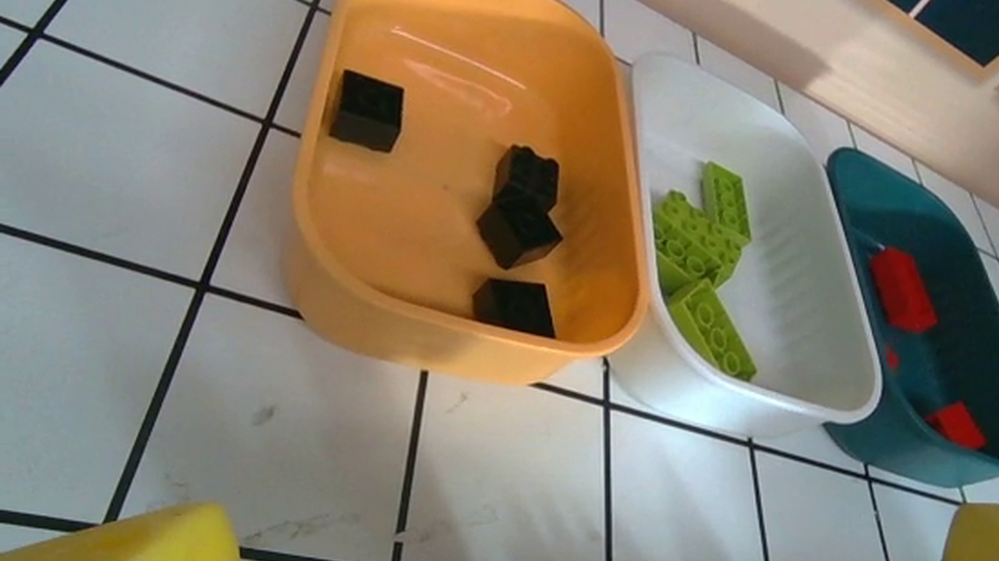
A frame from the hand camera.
Q: Which side, right or left, should the arm veer to avoid clipping the teal container located at x=963, y=360? Answer in JSON.
A: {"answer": "left"}
Q: Does the right side of the frame lie nearer to the white plastic tray located at x=792, y=300 than the left side does? Answer in JSON.
A: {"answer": "yes"}
